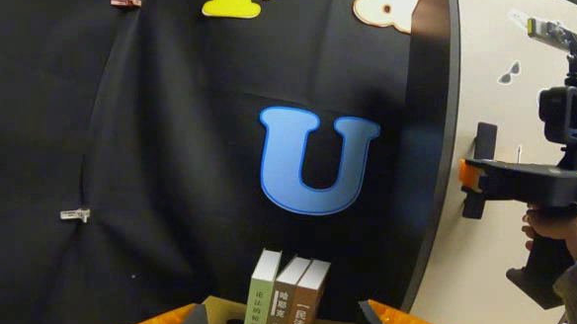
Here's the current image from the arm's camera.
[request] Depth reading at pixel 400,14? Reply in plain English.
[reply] It's roughly 86 cm from the lens.
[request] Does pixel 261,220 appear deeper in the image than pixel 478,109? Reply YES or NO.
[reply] YES.
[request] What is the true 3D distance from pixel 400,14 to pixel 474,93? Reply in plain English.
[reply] 61 cm or so.
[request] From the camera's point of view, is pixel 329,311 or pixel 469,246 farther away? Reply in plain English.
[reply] Pixel 329,311 is further away.
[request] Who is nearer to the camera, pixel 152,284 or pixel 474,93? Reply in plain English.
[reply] That's pixel 474,93.
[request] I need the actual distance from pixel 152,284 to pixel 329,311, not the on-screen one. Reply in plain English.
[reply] They're about 57 cm apart.
